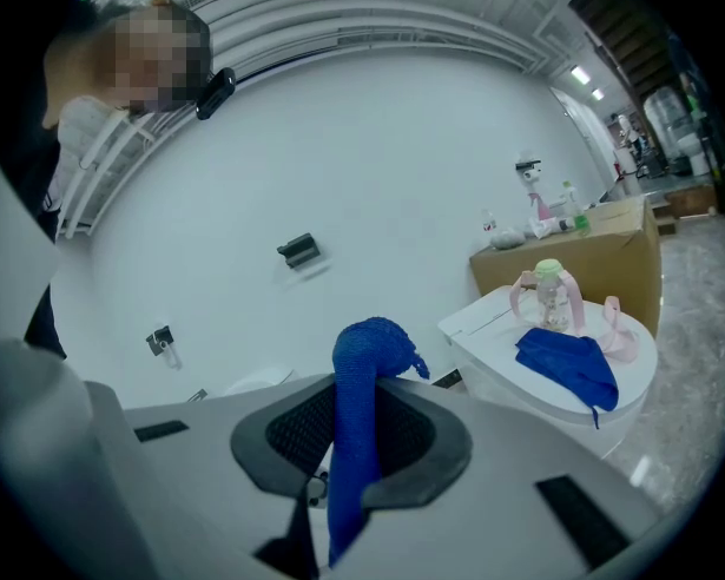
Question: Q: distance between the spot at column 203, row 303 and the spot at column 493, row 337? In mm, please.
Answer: 1378 millimeters

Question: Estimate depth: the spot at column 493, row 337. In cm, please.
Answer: 46.8 centimeters

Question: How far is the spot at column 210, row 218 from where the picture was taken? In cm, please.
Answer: 80.5 centimeters

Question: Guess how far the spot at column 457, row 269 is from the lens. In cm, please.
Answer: 91.8 centimeters

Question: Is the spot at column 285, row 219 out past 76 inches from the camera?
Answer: nope

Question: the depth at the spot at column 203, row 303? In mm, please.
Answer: 824 millimeters

